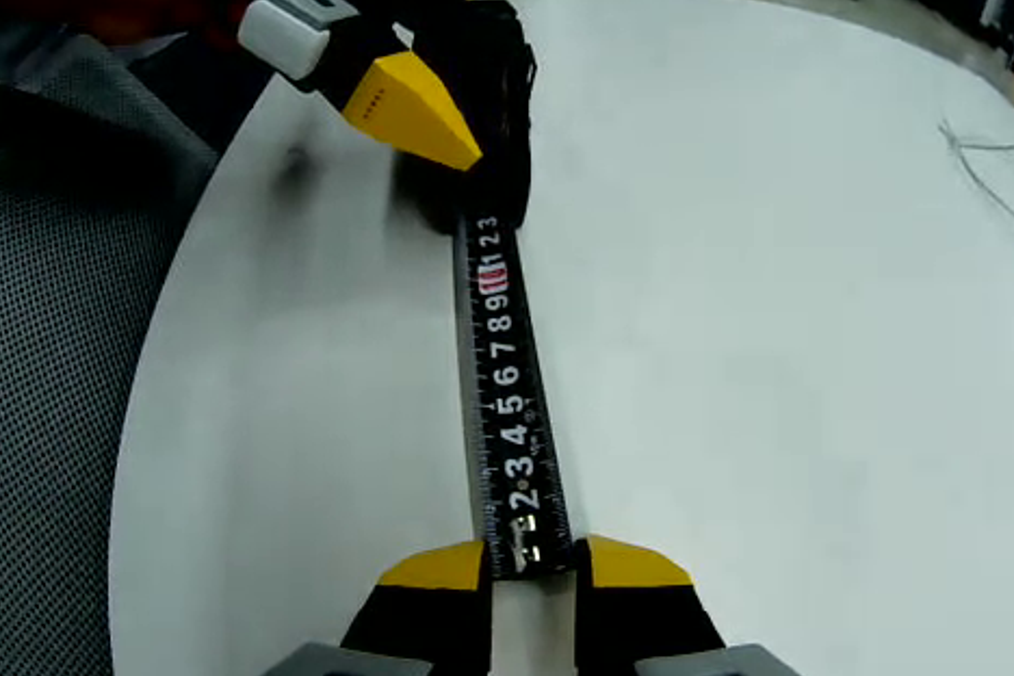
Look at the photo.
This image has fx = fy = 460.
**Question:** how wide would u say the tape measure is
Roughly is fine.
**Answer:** 2 cm

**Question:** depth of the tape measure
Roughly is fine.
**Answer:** 12 cm

